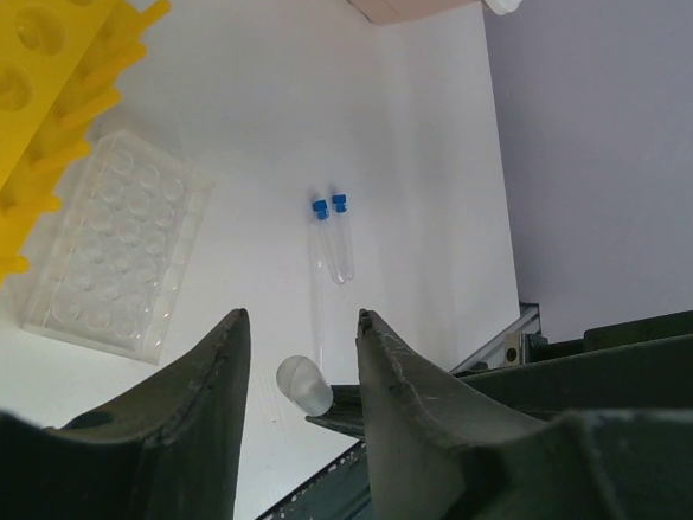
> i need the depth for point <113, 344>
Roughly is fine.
13 in.
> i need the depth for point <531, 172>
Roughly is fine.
32 in.
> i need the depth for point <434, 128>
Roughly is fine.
25 in.
